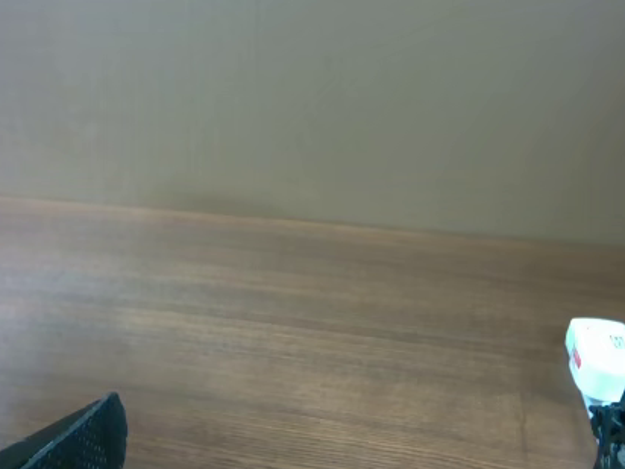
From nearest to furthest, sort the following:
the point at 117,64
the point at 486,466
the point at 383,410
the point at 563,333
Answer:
1. the point at 486,466
2. the point at 383,410
3. the point at 563,333
4. the point at 117,64

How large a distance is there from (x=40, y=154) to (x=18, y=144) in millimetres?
30

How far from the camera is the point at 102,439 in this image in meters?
0.09

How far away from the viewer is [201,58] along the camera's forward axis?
60.9 cm

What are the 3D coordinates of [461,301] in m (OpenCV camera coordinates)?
(0.148, 0.066, 0.474)

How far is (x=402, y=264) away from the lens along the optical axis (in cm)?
54.6

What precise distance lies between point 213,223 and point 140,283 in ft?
0.51

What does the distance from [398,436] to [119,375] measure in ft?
0.71

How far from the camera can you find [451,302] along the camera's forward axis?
47.1cm

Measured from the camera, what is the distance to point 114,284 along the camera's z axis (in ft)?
1.70

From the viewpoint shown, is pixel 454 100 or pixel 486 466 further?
pixel 454 100

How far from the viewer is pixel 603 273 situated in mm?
520

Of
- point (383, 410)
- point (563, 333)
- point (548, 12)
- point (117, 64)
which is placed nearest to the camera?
point (383, 410)

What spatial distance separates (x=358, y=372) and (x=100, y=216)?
45.5cm

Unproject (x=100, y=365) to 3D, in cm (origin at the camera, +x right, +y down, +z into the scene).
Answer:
(-16.5, 10.3, 40.2)

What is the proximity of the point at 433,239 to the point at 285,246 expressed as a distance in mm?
183

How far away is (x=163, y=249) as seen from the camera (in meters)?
0.59

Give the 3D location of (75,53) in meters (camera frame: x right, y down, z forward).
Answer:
(-0.291, -0.223, 0.644)

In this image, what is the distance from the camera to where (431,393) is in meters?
0.36

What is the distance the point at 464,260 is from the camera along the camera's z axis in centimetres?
55.5

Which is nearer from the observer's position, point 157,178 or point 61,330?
point 61,330

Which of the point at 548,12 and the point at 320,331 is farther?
the point at 548,12

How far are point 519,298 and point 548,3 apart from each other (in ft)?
1.02
